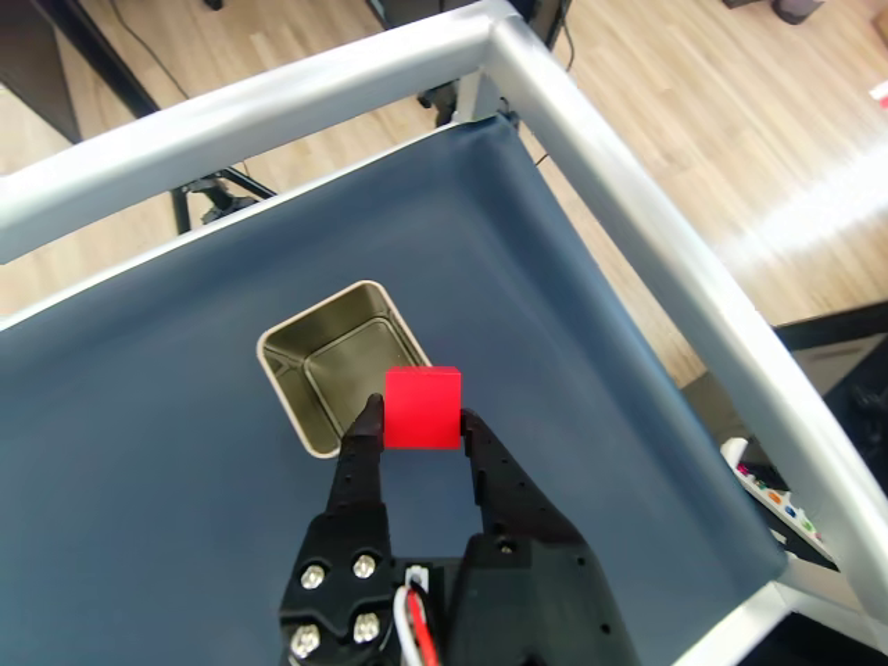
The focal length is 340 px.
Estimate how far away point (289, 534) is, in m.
0.229
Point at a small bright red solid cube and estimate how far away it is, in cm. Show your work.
Location: (423, 396)
Edge pixels: (385, 407), (459, 407)
Span in pixels = 459 - 385 = 74 px
Physical span ≈ 3.2 cm
Depth = focal length × physical span / span in pixels = 340 × 3.2 / 74 = 14.7 cm
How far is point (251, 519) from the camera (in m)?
0.229
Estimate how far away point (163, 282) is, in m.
0.266
